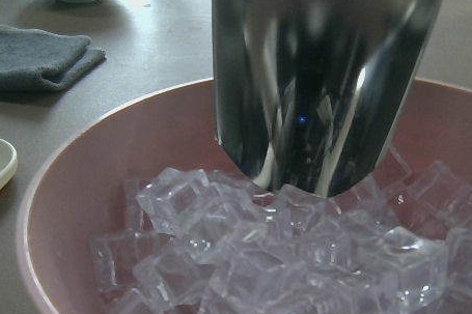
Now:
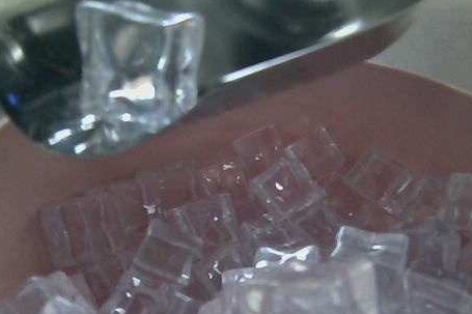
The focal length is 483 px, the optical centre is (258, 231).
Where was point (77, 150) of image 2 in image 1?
moved
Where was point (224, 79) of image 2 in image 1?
moved
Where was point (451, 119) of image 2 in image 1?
out of view
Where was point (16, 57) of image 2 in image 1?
moved
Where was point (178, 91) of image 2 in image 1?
moved
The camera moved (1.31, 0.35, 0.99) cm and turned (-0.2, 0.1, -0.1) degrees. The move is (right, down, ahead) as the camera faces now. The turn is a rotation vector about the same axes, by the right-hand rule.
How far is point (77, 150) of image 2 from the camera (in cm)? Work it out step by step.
Same point in image 1: it moved, so can't triangulate
Depth by eye ≈ 14.6 cm
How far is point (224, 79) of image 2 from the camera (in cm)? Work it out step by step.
Same point in image 1: it moved, so can't triangulate
Depth by eye ≈ 14.3 cm
